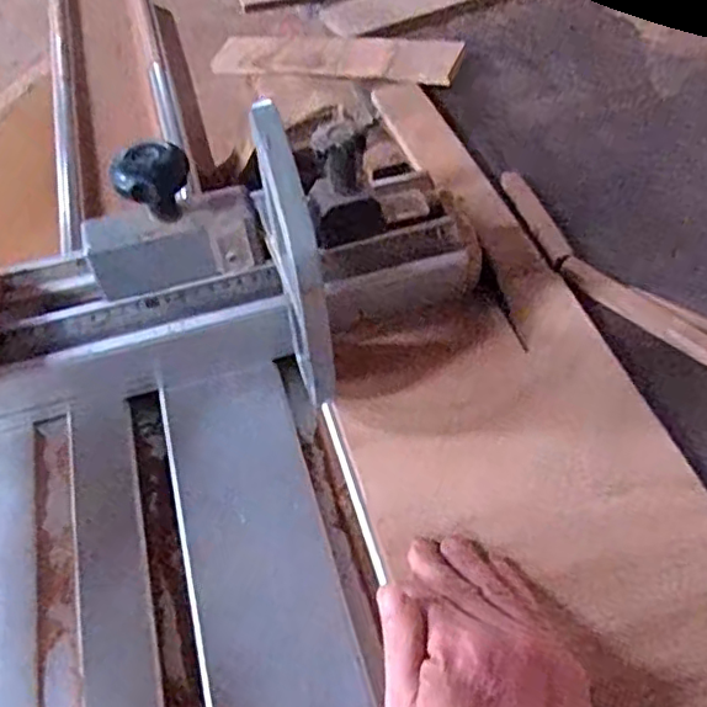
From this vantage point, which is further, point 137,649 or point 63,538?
point 63,538

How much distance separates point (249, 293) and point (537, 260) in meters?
0.225

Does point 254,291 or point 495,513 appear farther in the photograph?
point 254,291

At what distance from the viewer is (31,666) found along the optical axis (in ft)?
1.277

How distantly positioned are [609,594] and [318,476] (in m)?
0.190

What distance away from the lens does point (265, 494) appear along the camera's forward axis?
454 mm

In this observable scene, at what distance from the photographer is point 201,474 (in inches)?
18.27

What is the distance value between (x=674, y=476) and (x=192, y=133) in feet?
2.290

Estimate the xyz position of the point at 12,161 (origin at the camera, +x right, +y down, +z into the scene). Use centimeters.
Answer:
(-58.1, -32.7, 119.0)

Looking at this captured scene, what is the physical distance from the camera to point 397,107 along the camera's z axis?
0.686 meters

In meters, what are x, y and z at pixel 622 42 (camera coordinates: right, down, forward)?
(0.296, -0.342, 0.768)

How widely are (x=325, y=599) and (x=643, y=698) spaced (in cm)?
17.5

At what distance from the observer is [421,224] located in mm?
497

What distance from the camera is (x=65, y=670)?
387 millimetres

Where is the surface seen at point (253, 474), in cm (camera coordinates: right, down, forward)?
(-6.6, 8.0, 46.2)

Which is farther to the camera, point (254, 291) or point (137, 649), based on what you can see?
point (254, 291)

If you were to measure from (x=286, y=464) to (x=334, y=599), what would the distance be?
97 millimetres

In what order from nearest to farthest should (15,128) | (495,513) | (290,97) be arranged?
(495,513), (290,97), (15,128)

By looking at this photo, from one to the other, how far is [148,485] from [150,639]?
3.98 inches

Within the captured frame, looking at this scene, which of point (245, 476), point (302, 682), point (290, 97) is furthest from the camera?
point (290, 97)

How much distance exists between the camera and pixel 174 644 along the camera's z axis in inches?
15.83

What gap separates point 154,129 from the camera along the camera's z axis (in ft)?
2.861

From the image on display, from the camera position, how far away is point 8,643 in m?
0.397
